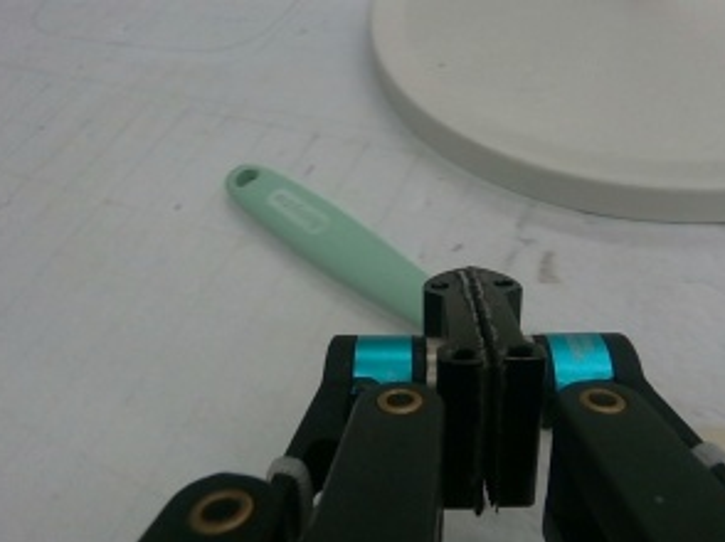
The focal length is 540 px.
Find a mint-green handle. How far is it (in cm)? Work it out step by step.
Position in the image: (304, 220)
Opposite edges: (316, 262), (346, 217)
Span in the image = √((346 - 316)² + (262 - 217)²) = 54 px
Physical span ≈ 1.6 cm
Distance = focal length · physical span / span in the image = 540 · 1.6 / 54 = 16.0 cm
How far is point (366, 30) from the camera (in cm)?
21.7
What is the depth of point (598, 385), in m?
0.07
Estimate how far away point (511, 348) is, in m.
0.08
